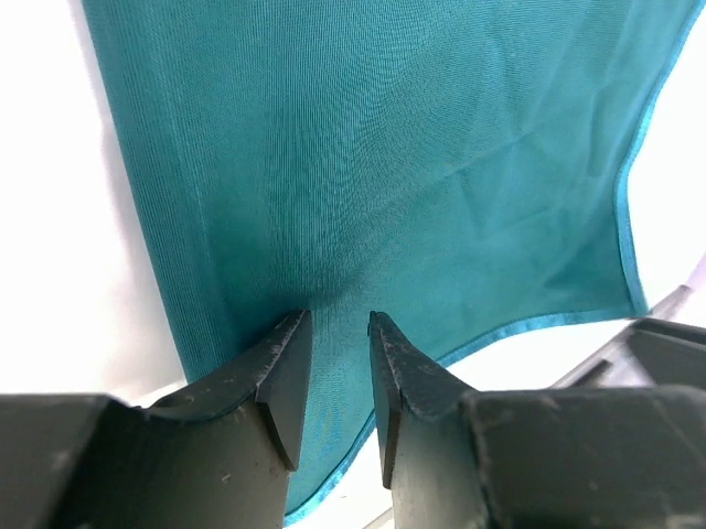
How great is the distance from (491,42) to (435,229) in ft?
0.211

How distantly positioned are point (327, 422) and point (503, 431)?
0.167m

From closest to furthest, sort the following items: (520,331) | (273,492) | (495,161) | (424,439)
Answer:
(424,439) < (273,492) < (495,161) < (520,331)

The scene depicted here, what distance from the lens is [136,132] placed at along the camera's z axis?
0.283 ft

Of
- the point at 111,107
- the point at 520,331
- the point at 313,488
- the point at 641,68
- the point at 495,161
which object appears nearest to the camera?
the point at 111,107

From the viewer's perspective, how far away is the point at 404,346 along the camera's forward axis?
0.348ft

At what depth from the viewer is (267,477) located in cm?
9.8

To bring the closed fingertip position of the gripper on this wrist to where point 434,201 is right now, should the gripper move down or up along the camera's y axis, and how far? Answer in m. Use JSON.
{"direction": "up", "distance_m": 0.041}

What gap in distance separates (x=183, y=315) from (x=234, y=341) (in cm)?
2.1

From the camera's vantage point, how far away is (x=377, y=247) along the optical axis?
148mm

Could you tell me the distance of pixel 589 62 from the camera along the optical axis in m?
0.164

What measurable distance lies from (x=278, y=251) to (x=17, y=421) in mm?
93

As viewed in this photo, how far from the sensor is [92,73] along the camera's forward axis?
0.255 ft

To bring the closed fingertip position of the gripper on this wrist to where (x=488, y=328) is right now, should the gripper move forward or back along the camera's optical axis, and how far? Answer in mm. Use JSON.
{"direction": "forward", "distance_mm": 85}

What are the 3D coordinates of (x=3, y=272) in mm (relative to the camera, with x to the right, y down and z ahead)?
(-72, 0, 87)

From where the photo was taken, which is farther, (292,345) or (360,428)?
(360,428)

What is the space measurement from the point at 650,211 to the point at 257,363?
1.048 feet

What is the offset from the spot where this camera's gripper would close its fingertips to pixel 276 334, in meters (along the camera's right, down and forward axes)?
(-0.016, 0.001, -0.032)

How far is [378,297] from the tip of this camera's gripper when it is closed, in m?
0.022

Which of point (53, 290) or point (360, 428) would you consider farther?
point (360, 428)

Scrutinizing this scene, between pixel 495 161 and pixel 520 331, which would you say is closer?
pixel 495 161

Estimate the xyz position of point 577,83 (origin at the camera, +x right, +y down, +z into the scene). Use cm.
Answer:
(8.7, -7.3, 16.7)

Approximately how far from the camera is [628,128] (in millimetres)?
210

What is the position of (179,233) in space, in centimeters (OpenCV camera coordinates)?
(-4.2, -0.9, 10.3)

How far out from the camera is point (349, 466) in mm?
230

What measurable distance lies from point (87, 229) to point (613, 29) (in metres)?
0.190

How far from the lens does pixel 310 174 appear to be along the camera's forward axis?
0.383ft
